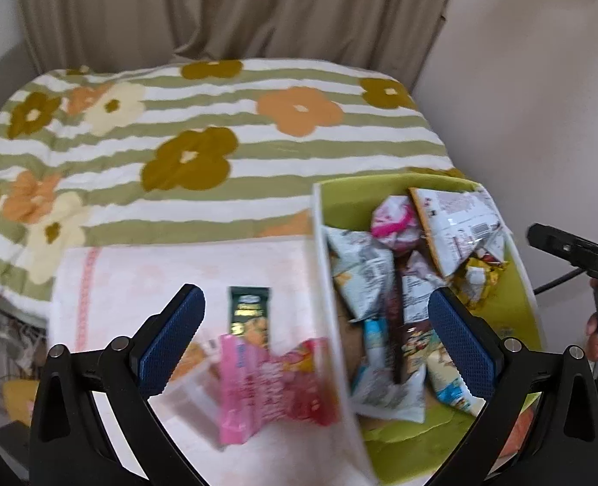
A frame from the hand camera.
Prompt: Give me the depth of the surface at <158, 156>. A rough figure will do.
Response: 0.67 m

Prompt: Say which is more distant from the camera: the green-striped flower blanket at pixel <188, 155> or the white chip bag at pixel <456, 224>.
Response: The green-striped flower blanket

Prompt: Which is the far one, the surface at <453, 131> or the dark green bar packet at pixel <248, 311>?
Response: The surface at <453, 131>

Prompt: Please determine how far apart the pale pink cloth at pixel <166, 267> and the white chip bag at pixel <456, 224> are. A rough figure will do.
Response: 0.38 m

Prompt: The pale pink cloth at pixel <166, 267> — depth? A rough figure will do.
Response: 0.35 m

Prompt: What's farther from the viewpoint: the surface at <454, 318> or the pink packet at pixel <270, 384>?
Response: The pink packet at pixel <270, 384>

